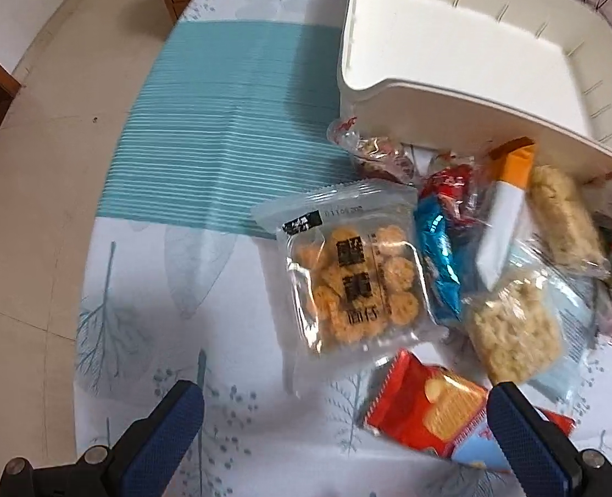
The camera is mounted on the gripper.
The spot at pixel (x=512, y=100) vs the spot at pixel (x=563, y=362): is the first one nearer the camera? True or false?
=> False
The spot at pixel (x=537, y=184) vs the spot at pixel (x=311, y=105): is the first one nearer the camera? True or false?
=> True
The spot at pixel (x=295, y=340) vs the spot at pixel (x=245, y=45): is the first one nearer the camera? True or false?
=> True
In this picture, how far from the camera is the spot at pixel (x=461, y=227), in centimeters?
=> 19.1 cm
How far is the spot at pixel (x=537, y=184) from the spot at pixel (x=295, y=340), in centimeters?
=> 21.2 cm
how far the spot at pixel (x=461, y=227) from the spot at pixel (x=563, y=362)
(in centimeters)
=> 14.5 cm
